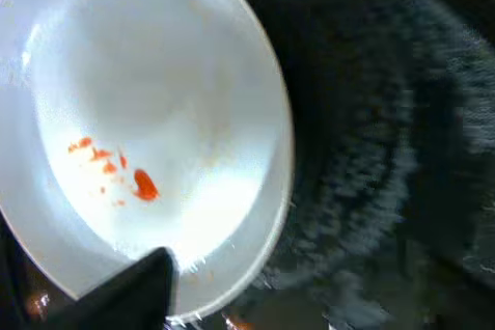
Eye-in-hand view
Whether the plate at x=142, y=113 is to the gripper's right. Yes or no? no
